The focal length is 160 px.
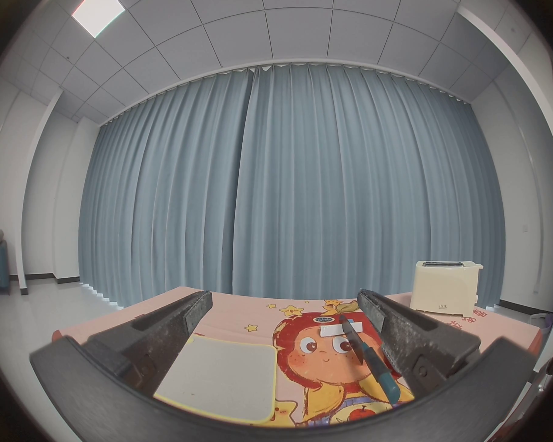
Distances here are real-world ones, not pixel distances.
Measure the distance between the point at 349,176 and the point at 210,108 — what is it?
1517 mm

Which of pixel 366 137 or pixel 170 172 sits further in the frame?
pixel 170 172

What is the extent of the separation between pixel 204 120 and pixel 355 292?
6.627 feet

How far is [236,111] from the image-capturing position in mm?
1283

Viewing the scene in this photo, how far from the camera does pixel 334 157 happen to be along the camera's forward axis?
1159mm

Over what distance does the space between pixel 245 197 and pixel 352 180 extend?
82.4cm

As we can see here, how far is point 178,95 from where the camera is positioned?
1473 mm

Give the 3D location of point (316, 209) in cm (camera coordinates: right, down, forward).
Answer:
(28.7, -8.2, 112.8)

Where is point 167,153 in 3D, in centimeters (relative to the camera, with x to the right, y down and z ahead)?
(-110.5, -67.9, 134.4)

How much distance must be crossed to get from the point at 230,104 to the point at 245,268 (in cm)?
154.4

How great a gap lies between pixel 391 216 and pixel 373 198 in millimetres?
208

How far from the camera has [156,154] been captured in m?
1.371

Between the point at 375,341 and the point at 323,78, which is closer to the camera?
the point at 375,341

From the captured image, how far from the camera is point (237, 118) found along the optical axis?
49.43 inches

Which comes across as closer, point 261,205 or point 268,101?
point 261,205

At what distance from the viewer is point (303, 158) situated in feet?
3.871

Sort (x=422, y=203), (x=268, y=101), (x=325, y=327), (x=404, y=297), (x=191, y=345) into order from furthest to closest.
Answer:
1. (x=268, y=101)
2. (x=422, y=203)
3. (x=404, y=297)
4. (x=325, y=327)
5. (x=191, y=345)

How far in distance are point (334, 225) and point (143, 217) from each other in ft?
5.808

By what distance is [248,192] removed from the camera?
1191 mm

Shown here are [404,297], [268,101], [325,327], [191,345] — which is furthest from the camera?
[268,101]

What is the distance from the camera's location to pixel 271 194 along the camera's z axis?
1192mm

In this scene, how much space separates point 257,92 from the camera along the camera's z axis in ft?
4.221

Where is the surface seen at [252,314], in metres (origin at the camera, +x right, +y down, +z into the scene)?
(-0.079, 0.309, 0.478)
